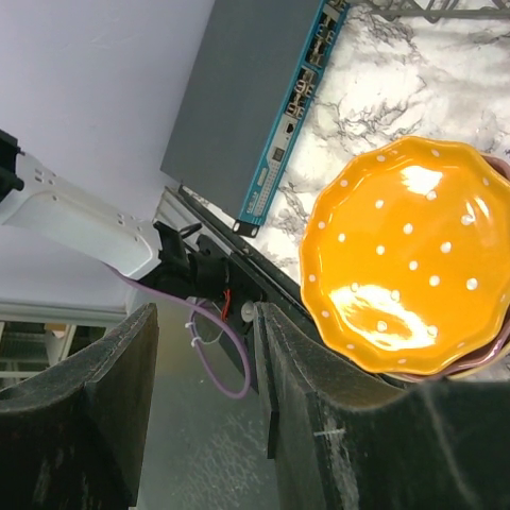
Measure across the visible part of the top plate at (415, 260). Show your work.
Physical size ~ 18.9 cm
Opposite edges: (414, 137), (414, 373)
Apparent size = 373 - 137 = 236 px
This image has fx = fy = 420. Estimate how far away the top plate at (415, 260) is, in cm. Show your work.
Distance = focal length * physical size / apparent size = 420 * 18.9 / 236 = 33.6 cm
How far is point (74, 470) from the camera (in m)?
0.069
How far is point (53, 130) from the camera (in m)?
0.697
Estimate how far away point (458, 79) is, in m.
0.384
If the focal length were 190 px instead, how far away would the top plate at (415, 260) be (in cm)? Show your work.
Distance = focal length * physical size / apparent size = 190 * 18.9 / 236 = 15.2 cm
